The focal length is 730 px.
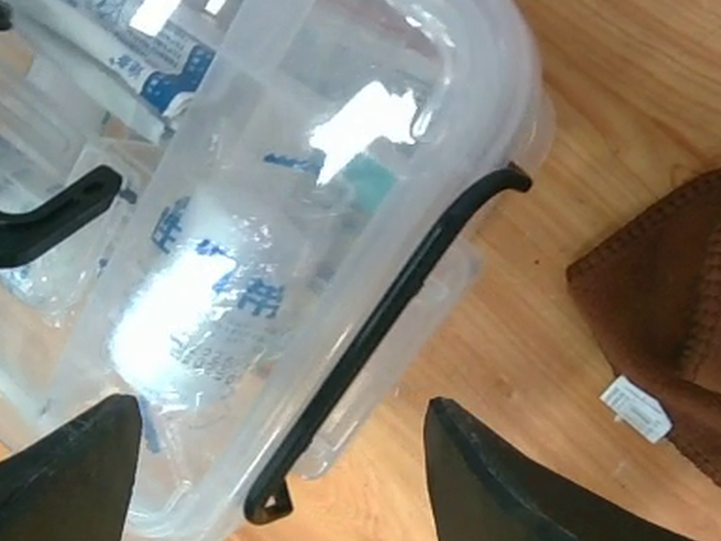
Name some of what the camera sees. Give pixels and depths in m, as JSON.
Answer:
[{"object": "dark side latch", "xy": [366, 339], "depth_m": 0.163}]

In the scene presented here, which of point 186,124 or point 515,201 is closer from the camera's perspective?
point 186,124

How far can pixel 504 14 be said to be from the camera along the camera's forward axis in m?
0.148

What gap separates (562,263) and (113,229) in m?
0.164

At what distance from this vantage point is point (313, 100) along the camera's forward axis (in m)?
0.166

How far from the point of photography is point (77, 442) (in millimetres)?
112

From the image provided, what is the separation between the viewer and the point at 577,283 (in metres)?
0.260

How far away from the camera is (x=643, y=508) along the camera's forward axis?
0.270 m

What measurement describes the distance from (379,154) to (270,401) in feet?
0.209

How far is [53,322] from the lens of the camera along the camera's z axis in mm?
192

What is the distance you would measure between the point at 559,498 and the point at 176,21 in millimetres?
141

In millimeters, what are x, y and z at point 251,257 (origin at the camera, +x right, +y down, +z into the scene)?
(-25, -3, 166)

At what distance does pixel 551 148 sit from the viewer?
0.271m

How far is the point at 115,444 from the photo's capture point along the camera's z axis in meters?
0.129

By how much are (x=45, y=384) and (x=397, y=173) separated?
4.55 inches

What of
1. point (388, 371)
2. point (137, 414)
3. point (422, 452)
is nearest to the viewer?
point (137, 414)

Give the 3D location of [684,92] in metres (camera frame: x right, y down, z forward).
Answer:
(0.108, -0.059, 0.255)
